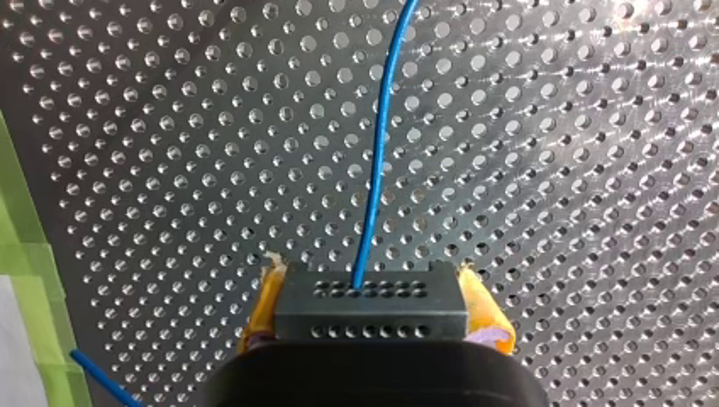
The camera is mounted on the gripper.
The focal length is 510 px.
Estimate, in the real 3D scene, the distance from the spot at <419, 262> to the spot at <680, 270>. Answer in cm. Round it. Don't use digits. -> seventeen centimetres
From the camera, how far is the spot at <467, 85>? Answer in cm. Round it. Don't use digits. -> thirty-one centimetres
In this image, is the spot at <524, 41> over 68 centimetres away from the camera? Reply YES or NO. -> NO
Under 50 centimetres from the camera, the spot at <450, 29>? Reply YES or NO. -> YES
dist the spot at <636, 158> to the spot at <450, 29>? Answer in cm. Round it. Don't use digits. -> fourteen centimetres
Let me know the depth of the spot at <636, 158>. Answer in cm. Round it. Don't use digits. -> thirty-one centimetres
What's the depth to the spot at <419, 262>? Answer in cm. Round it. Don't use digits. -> thirty-five centimetres
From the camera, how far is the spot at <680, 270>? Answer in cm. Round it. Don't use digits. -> thirty-three centimetres
